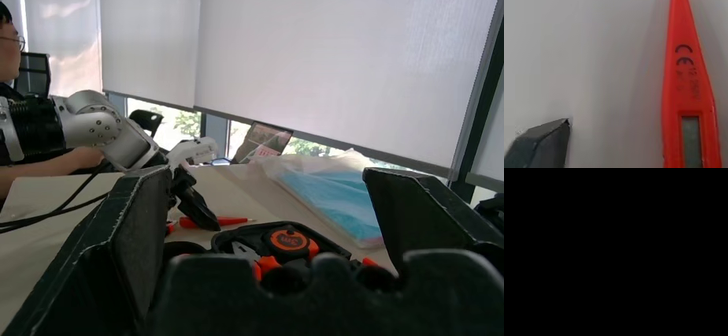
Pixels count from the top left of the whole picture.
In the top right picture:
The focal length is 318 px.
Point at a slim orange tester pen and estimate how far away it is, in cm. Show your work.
Pixel: (690, 136)
Edges: (661, 125), (716, 120)
Size in pixels = √((716 - 661)² + (125 - 120)²) = 55 px
Real size ≈ 1.6 cm
Depth = focal length · real size / size in pixels = 318 · 1.6 / 55 = 9.3 cm
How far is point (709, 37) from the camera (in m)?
0.110
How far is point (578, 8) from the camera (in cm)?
11.4
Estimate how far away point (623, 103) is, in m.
0.104
